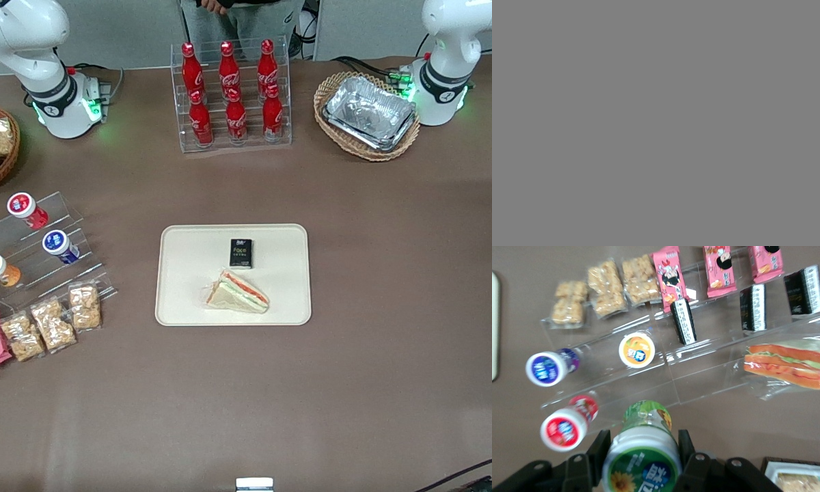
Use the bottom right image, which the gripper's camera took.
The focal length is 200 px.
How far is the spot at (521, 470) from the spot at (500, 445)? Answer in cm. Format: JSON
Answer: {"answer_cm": 56.6}
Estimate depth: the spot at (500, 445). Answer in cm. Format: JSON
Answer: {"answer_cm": 51.7}
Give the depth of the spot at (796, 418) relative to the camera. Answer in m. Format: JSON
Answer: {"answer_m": 0.514}
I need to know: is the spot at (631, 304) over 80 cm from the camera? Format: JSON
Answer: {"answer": false}
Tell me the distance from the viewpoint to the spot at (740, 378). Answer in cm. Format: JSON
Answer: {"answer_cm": 49.1}
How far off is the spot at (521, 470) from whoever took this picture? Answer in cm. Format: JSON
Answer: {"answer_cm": 9.7}
